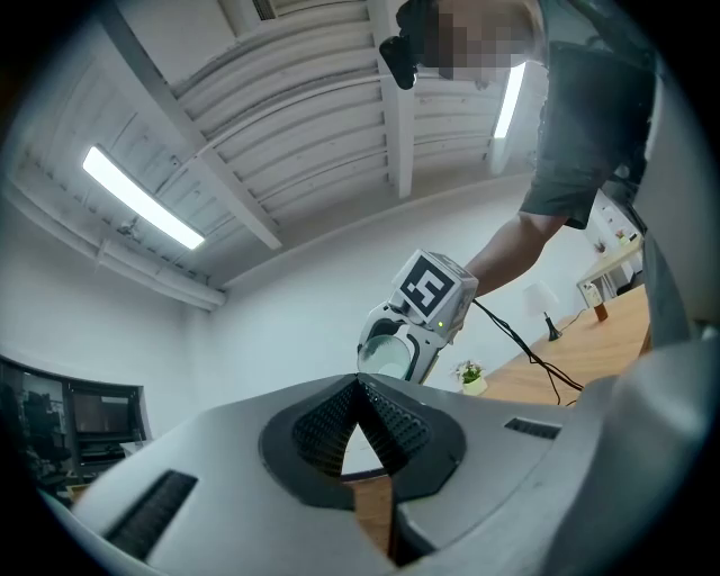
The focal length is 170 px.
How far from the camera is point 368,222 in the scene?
1.91 meters

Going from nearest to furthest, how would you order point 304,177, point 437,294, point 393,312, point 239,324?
point 437,294
point 393,312
point 304,177
point 239,324

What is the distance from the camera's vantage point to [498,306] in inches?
54.06

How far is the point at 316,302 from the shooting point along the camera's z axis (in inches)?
70.95

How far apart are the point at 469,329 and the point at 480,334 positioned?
123mm

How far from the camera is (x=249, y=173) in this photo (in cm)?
123.8

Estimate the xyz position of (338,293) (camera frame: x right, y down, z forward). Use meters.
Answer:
(-0.216, 0.083, 1.785)

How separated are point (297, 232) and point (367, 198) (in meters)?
0.93

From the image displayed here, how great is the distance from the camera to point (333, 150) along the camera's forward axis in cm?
133.8

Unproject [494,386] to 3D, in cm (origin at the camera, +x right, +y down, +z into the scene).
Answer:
(64.9, 48.5, 61.4)

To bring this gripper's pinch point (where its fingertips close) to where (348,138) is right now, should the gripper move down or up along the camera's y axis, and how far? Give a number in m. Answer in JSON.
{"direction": "up", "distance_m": 1.396}

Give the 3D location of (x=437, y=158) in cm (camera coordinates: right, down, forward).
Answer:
(95.2, -154.5, 167.5)

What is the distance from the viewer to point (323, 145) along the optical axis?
1.27m

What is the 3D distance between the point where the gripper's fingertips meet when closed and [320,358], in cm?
167.8

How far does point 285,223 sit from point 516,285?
265.3 centimetres

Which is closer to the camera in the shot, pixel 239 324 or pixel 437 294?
pixel 437 294

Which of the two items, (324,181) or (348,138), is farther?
(324,181)

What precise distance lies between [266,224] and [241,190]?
408 millimetres

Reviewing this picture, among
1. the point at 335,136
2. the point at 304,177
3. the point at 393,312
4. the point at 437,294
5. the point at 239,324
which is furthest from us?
the point at 239,324

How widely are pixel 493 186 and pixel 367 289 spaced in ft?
7.50

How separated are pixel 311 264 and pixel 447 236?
157.8 cm

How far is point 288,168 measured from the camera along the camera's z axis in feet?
4.41

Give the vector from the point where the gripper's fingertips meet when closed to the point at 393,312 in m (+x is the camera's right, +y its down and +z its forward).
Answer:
(0.059, -0.002, 0.210)

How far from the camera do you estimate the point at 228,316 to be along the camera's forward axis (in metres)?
1.97

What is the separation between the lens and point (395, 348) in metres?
0.32

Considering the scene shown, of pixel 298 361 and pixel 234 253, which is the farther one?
pixel 234 253

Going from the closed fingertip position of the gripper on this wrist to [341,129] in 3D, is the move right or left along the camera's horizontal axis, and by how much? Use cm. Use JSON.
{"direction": "left", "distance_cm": 15.7}
